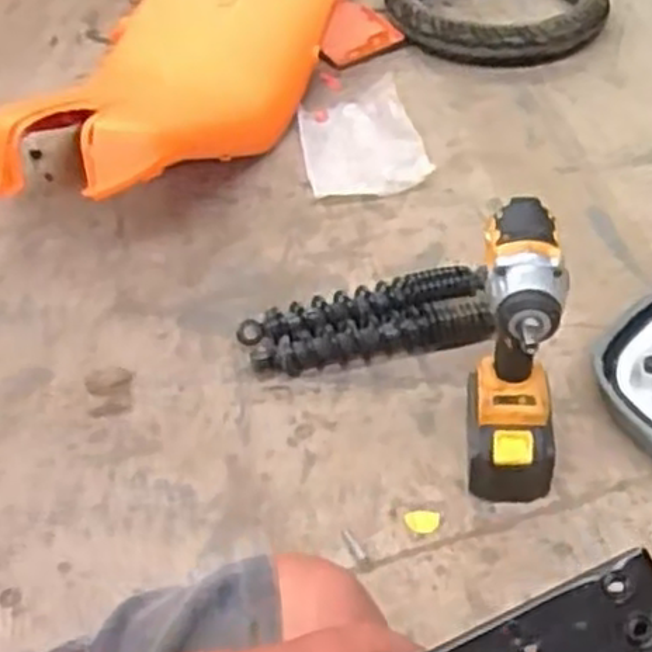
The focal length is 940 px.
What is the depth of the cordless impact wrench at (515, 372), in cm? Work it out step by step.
Opposite edges: (529, 197), (505, 503)
True span across the line of sight ≈ 26.3 cm
Span in pixels = √((529 - 505)² + (503 - 197)²) = 307 px
Depth = focal length · true span / span in pixels = 940 · 26.3 / 307 = 80.5 cm
